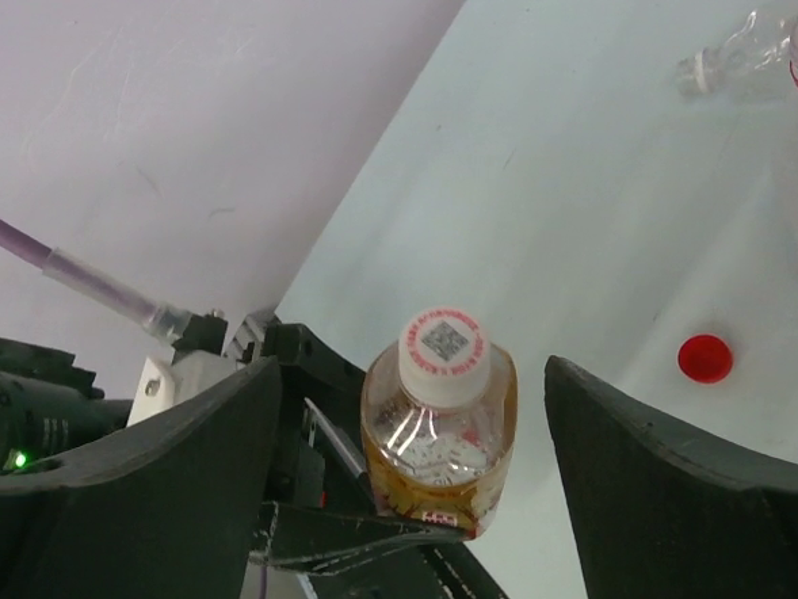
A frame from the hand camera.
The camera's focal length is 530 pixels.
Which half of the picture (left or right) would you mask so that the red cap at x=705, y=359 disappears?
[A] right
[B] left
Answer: A
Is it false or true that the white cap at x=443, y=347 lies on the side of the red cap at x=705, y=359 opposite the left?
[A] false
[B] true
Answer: A
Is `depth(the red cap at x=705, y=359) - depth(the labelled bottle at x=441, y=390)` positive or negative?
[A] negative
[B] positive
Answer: B
